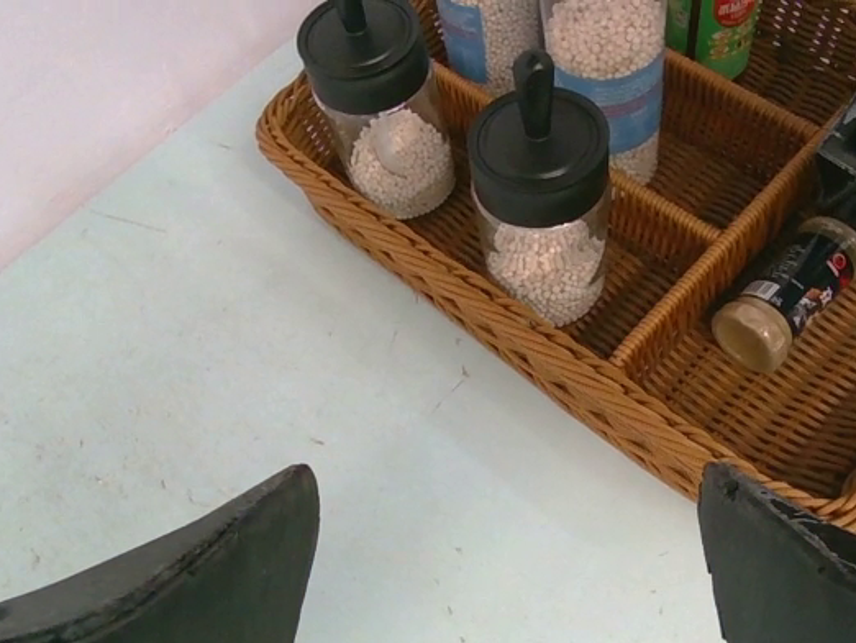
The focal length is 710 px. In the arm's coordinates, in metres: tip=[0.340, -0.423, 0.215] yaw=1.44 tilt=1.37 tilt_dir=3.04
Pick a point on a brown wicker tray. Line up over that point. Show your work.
Brown wicker tray: at (842, 427)
Where the gripper would land: (564, 637)
Error right in the picture ≈ 0.137 m
Error up in the picture ≈ 0.092 m
Picture right, in the arm's axes = (cos(yaw), sin(yaw)) = (cos(1.44), sin(1.44)) = (0.130, 0.991)
Picture up, in the arm's axes = (-sin(yaw), cos(yaw)) = (-0.991, 0.130)
Move = error right * picture right + error up * picture up = 0.137 * (0.130, 0.991) + 0.092 * (-0.991, 0.130) = (-0.073, 0.148) m
Goal = tip + move = (0.340, -0.423) + (-0.073, 0.148) = (0.267, -0.275) m
Distance to move = sqrt((-0.073)^2 + 0.148^2) = 0.165 m
Lined up before the move (within 0.02 m)? 0.165 >= 0.02, so no
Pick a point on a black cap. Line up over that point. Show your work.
Black cap: at (538, 135)
Where the gripper would land: (564, 637)
Error right in the picture ≈ 0.003 m
Error up in the picture ≈ 0.180 m
Picture right, in the arm's axes = (cos(yaw), sin(yaw)) = (cos(1.44), sin(1.44)) = (0.130, 0.991)
Picture up, in the arm's axes = (-sin(yaw), cos(yaw)) = (-0.991, 0.130)
Move = error right * picture right + error up * picture up = 0.003 * (0.130, 0.991) + 0.180 * (-0.991, 0.130) = (-0.178, 0.026) m
Goal = tip + move = (0.340, -0.423) + (-0.178, 0.026) = (0.162, -0.397) m
Distance to move = sqrt((-0.178)^2 + 0.026^2) = 0.180 m
Lined up before the move (within 0.02 m)? 0.180 >= 0.02, so no
